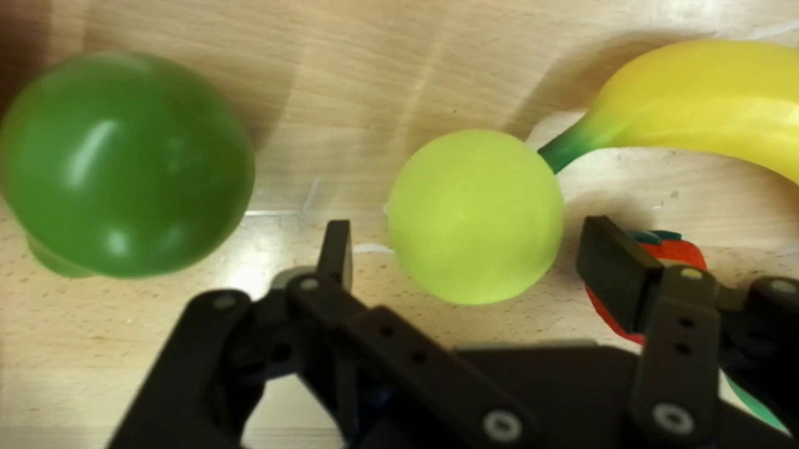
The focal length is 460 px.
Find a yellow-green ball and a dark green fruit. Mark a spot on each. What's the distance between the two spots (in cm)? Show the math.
Yellow-green ball: at (477, 214), depth: about 13.5 cm
Dark green fruit: at (125, 164), depth: about 11.4 cm
Difference in the image plane: about 9.2 cm
Depth difference = 13.5 - 11.4 = 2.1 cm
Straight-line distance = sqrt(difference in the image plane^2 + depth difference^2) = sqrt(9.2^2 + 2.1^2) = 9.4 cm
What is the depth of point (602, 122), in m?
0.151
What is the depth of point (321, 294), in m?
0.113
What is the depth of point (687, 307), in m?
0.100
